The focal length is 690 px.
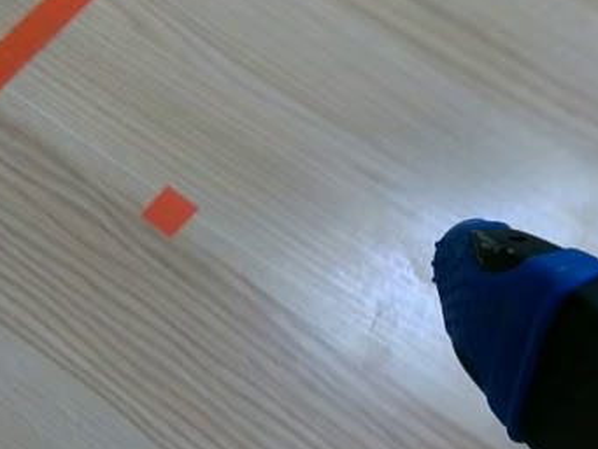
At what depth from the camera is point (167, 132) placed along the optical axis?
334 millimetres

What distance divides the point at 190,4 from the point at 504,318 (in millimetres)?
305

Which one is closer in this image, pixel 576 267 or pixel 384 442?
pixel 576 267

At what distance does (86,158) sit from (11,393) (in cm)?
11.3

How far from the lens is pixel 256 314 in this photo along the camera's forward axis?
0.31 meters

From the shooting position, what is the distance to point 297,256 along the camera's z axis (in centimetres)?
32.3

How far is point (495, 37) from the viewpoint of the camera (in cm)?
38.7

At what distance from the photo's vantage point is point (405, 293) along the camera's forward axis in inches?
12.81

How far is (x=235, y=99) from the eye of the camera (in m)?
0.35

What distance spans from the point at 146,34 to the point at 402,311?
7.50 inches

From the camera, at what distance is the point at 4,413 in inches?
10.88

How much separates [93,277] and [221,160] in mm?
83

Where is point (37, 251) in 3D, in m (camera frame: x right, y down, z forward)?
(-0.118, 0.012, 0.302)

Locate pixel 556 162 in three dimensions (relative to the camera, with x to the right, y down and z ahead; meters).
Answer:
(0.133, -0.032, 0.365)

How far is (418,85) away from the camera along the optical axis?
368 millimetres

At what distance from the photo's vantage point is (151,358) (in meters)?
0.29

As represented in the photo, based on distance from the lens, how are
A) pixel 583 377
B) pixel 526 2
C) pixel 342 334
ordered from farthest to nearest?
1. pixel 526 2
2. pixel 342 334
3. pixel 583 377

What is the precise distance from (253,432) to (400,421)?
0.213ft

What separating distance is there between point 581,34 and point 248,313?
25.1 centimetres

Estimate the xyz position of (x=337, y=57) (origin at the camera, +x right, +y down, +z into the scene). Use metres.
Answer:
(0.020, -0.089, 0.366)

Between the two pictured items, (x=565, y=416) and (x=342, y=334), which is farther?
(x=342, y=334)

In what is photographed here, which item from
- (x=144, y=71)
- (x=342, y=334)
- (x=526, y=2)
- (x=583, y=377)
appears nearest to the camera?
(x=583, y=377)
